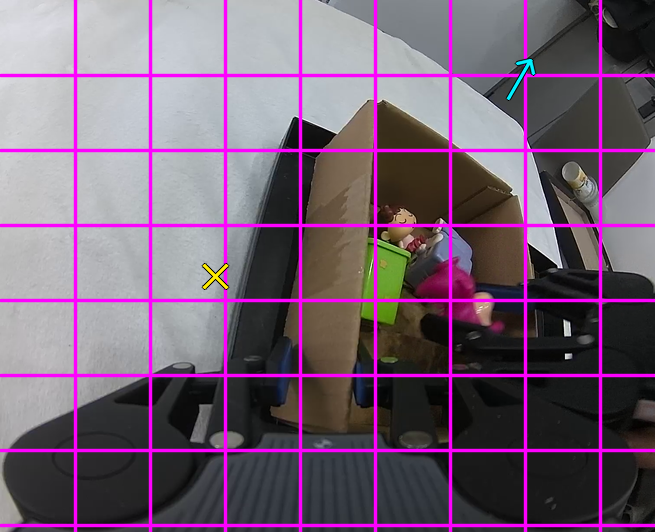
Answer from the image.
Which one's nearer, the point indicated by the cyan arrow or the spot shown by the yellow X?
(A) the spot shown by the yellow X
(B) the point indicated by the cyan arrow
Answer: A
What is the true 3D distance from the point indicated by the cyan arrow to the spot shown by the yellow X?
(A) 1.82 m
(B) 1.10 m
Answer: A
